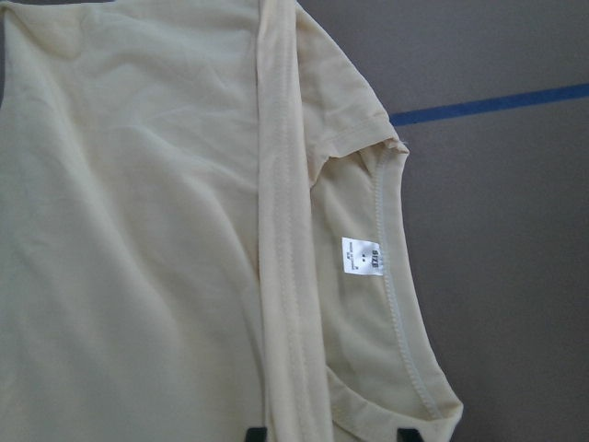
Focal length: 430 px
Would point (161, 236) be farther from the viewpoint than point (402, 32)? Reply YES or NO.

NO.

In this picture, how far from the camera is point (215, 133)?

About 27.7 centimetres.

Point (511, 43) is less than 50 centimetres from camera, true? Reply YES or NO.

YES.

